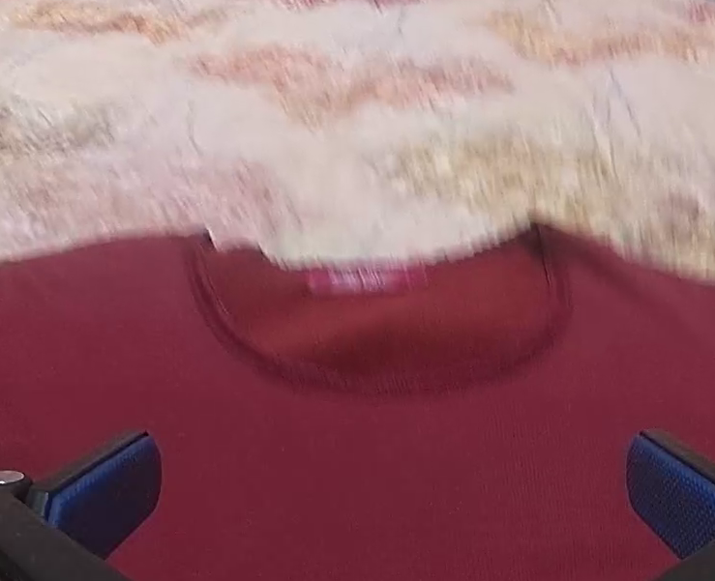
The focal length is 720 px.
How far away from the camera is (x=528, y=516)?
0.746ft

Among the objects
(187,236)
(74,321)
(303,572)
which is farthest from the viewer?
(187,236)

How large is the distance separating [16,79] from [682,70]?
607mm

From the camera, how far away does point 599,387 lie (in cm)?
27.5

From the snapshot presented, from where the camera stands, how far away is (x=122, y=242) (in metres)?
0.351

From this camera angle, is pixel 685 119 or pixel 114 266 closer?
pixel 114 266

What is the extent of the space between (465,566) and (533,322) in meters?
0.138

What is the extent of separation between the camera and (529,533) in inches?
8.76

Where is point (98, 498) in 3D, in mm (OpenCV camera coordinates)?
(-44, 35, 113)

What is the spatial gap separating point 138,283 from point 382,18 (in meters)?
0.525

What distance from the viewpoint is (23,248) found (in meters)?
0.370

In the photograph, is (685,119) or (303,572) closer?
(303,572)

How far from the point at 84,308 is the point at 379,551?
0.175 metres

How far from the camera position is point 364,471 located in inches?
9.73

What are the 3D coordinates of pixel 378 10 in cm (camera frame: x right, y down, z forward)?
(2.2, -31.5, 77.6)

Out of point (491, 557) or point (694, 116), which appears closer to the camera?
point (491, 557)

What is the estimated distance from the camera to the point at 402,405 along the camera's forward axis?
273 mm

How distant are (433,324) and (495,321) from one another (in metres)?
0.028

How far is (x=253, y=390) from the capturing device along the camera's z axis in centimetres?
28.1

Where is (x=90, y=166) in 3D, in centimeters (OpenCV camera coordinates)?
(-17.2, -7.8, 44.0)

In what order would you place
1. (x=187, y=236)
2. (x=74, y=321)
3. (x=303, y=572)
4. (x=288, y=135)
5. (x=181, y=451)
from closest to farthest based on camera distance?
(x=303, y=572) < (x=181, y=451) < (x=74, y=321) < (x=187, y=236) < (x=288, y=135)

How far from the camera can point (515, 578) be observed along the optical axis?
8.25 inches

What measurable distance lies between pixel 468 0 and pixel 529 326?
0.621m
